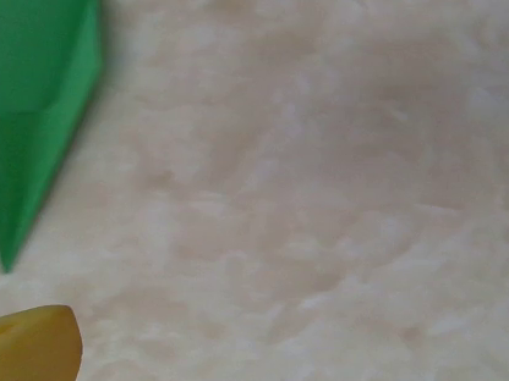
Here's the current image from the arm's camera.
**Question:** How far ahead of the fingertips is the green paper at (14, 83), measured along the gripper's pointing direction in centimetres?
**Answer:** About 21.9cm along the axis.

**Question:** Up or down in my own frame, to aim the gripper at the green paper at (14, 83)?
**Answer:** Shift down.

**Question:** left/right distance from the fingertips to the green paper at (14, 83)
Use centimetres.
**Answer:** I'd say 18.8cm to the left.

